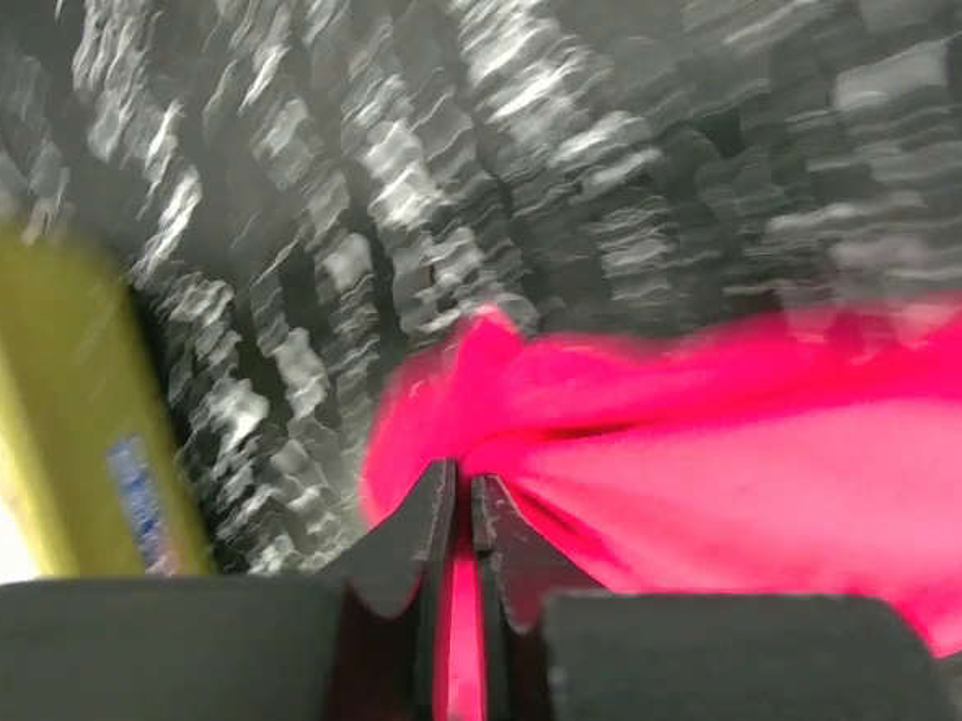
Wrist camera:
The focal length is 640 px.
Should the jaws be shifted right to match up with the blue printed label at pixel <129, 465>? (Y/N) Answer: N
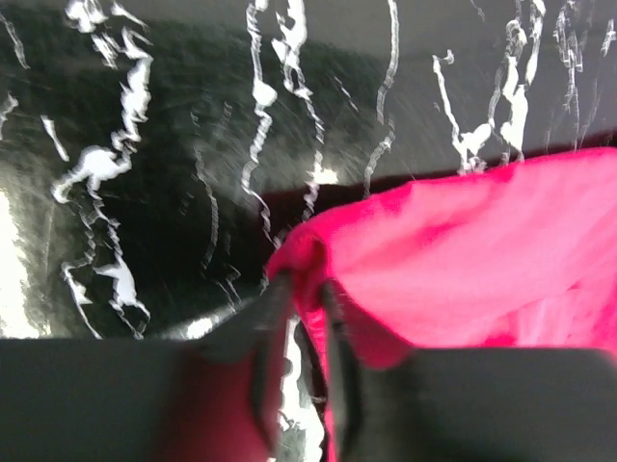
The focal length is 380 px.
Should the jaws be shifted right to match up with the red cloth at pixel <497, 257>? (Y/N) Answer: Y
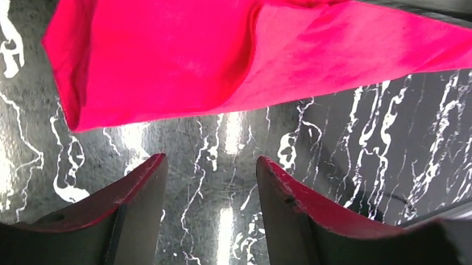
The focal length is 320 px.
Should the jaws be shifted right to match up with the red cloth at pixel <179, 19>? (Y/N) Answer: N
